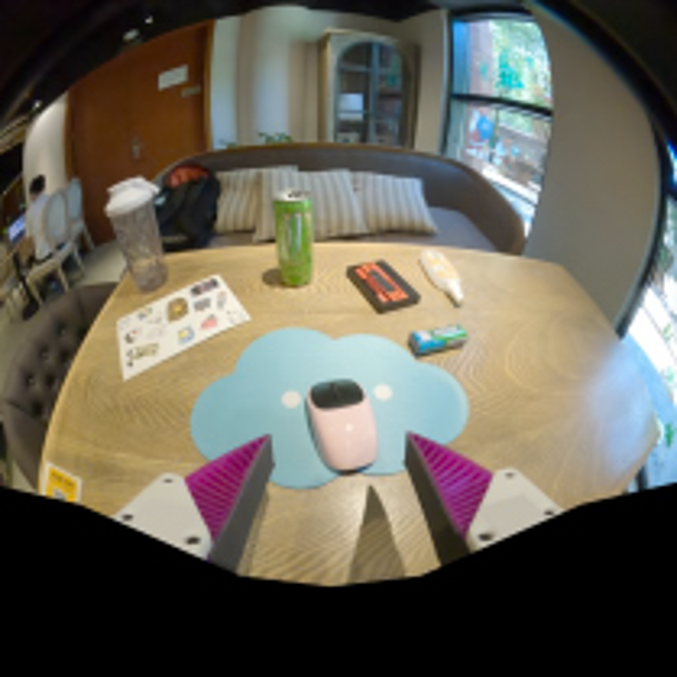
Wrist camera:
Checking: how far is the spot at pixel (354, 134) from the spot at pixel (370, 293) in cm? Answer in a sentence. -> The segment joining the spot at pixel (354, 134) and the spot at pixel (370, 293) has a length of 238.0 cm.
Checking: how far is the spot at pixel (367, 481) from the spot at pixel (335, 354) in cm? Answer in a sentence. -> The segment joining the spot at pixel (367, 481) and the spot at pixel (335, 354) has a length of 16.6 cm.
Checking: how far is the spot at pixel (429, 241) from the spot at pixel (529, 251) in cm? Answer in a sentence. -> The segment joining the spot at pixel (429, 241) and the spot at pixel (529, 251) has a length of 61.9 cm.
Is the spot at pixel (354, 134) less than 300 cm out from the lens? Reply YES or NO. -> YES
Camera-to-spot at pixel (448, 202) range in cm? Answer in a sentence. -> Looking through the camera, the spot at pixel (448, 202) is about 132.9 cm away.
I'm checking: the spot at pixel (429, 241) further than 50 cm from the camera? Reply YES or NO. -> YES
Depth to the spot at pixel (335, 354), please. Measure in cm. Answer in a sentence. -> From the viewpoint of this photo, the spot at pixel (335, 354) is 36.3 cm away.
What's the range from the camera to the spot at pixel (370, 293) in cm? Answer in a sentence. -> The photo places the spot at pixel (370, 293) at a depth of 44.2 cm.
